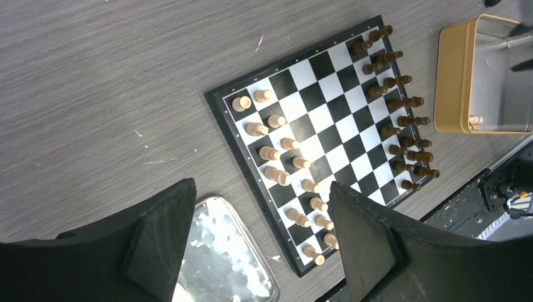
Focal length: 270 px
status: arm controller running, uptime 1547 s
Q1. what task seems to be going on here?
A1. it looks like chess pieces are being set up or moved on a board.

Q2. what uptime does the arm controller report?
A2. the arm controller reports an uptime of 1547 s.

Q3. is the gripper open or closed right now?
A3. it's open

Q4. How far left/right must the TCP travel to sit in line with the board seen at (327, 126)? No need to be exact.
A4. Right: 0.09 metres

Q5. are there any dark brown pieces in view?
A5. yes, there are several

